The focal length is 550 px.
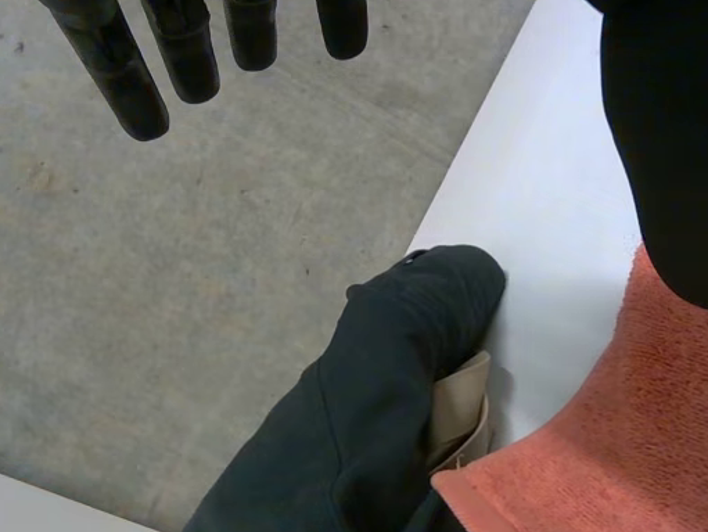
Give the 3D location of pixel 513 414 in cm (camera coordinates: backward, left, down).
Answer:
(-31.9, -9.4, 8.8)

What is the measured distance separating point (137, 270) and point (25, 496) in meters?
0.274

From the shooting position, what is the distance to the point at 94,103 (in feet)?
1.967

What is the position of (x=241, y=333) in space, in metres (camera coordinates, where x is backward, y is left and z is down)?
(-0.657, 0.135, 0.081)

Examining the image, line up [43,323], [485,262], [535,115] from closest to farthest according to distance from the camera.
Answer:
[485,262] < [535,115] < [43,323]

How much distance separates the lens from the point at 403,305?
1.027 feet

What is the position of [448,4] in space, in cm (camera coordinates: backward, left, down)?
(-66.8, -11.7, -32.5)

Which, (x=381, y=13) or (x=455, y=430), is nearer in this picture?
(x=455, y=430)

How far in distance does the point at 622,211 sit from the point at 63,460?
2.103ft

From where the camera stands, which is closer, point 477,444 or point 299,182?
point 477,444

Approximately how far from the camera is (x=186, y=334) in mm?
645

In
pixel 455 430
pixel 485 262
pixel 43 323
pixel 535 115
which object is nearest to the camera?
pixel 455 430

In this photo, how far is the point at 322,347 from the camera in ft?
2.227

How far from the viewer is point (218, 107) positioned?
62.6 centimetres

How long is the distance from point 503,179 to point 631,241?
0.696ft

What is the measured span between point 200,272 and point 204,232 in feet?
0.156

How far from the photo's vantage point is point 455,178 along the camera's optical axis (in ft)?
2.097

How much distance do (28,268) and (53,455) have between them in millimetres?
218

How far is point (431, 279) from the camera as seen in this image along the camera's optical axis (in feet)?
1.133

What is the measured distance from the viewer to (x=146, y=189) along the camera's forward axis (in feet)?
2.031

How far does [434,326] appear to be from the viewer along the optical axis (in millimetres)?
315

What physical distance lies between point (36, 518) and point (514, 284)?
0.559 metres

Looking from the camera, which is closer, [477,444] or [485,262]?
[477,444]
